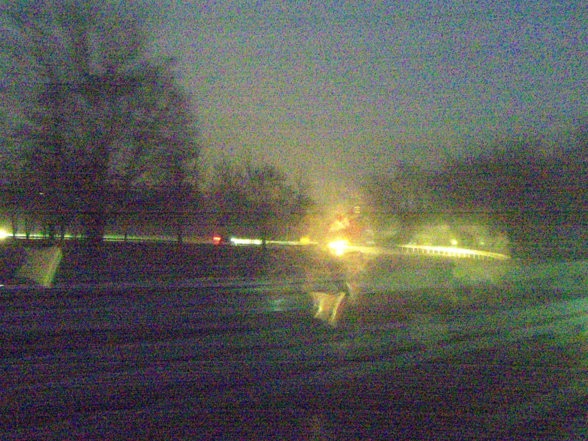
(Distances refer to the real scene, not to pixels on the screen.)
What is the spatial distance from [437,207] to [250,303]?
2306 inches

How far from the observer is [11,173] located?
751 inches

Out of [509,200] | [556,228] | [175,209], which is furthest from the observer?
[556,228]

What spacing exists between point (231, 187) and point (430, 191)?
2484cm

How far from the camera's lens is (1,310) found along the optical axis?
445 centimetres

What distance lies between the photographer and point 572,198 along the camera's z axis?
103 feet

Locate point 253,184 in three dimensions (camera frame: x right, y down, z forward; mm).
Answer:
(-4729, -3970, 52313)

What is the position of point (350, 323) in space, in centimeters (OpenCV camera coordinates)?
(89, 160, 733)

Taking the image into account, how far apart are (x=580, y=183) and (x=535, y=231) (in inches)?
652

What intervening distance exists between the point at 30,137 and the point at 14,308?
22.9m

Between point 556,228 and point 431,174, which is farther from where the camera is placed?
point 431,174

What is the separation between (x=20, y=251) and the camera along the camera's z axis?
36129 millimetres

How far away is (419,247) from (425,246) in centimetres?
73

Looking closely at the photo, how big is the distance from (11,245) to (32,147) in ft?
81.0

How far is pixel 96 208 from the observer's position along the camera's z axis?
2305 cm

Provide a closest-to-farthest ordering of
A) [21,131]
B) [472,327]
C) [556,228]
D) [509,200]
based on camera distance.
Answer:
[472,327]
[21,131]
[509,200]
[556,228]

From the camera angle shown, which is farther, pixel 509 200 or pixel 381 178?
pixel 381 178

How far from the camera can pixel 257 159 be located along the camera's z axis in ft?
172

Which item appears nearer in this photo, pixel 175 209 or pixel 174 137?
pixel 174 137

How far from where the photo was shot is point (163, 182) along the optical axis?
922 inches

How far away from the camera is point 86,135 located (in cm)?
2390

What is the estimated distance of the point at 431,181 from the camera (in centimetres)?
5844

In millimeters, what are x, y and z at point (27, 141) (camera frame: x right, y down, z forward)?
(-12393, -3552, 19974)
